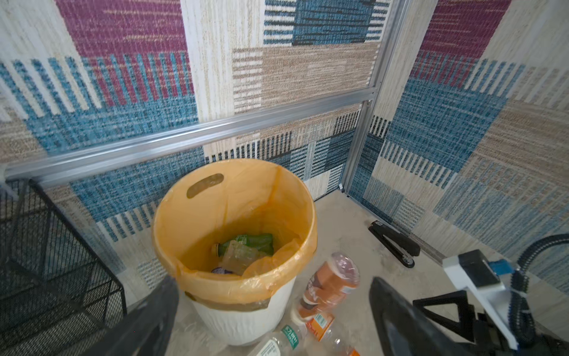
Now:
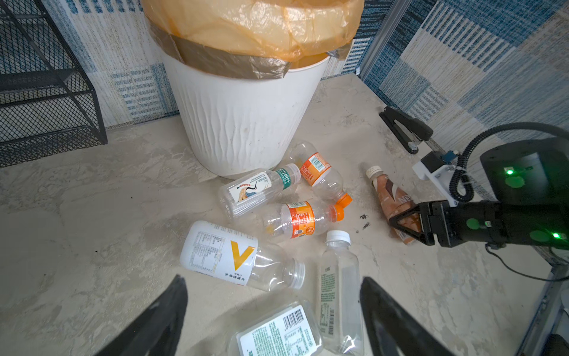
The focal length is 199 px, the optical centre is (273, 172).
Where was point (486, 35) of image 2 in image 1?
[430, 163]
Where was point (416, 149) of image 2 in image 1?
[412, 263]
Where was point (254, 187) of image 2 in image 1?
out of view
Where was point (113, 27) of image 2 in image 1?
[142, 238]
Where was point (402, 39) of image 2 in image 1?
[368, 162]
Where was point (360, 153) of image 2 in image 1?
[359, 280]
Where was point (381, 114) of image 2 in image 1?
[370, 228]
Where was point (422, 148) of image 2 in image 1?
[419, 257]
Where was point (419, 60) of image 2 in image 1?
[388, 178]
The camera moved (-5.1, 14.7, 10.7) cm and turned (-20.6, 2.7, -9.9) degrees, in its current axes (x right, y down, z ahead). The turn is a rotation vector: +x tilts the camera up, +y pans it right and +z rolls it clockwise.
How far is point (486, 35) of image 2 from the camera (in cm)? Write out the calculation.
Same point in image 1: (430, 163)
Lens distortion: small, but non-square pixels can throw off triangulation
Estimated depth ≈ 46.9 cm
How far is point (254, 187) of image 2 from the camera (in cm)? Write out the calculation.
Same point in image 1: out of view, so can't triangulate
Estimated depth ≈ 34.5 cm
